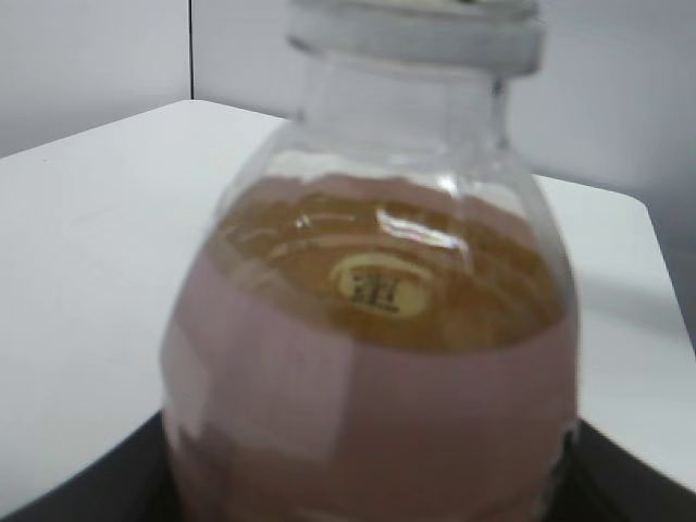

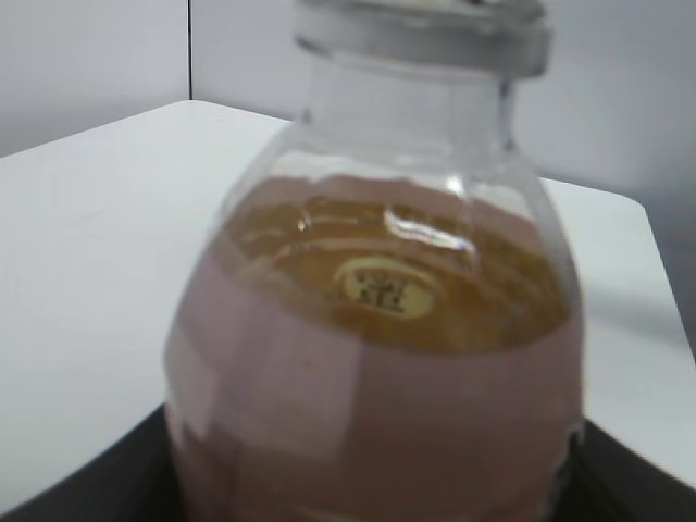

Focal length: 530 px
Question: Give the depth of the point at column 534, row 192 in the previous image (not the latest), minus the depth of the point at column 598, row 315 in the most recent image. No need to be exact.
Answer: 0.15 metres

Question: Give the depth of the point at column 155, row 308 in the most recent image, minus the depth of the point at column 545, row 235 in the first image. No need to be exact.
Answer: -0.13 metres

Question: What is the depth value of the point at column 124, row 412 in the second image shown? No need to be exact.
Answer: approximately 0.20 metres

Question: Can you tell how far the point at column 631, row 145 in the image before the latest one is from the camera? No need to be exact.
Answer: approximately 0.46 metres

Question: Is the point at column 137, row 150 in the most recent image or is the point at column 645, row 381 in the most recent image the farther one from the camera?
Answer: the point at column 137, row 150 in the most recent image

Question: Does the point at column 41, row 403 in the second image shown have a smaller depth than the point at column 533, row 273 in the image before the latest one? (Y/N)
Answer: Y

